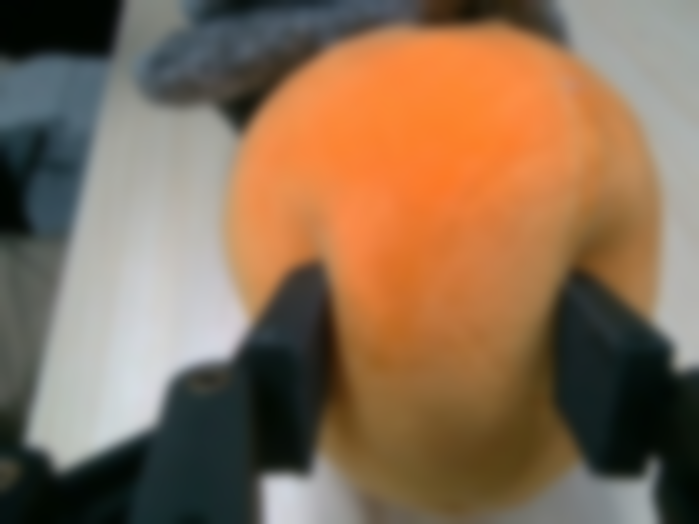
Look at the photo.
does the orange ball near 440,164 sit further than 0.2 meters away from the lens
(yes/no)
No.
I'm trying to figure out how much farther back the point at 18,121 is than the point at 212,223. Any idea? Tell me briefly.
The point at 18,121 sits deeper in the scene than the point at 212,223, by 1.17 meters.
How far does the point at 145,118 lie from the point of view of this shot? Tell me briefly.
The z-distance from the camera to the point at 145,118 is 0.26 meters.
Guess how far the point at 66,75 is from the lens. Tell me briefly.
From the viewpoint of this photo, the point at 66,75 is 1.52 meters away.
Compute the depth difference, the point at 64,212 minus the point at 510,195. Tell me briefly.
Relative to the point at 510,195, the point at 64,212 is further back by 1.09 meters.
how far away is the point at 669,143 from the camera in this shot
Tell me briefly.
From the lens, the point at 669,143 is about 0.24 meters away.
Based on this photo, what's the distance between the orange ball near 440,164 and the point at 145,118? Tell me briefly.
distance from the orange ball near 440,164 to the point at 145,118 is roughly 0.23 meters
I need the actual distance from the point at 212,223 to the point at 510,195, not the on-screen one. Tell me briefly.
Straight-line distance, the point at 212,223 to the point at 510,195: 0.16 meters.
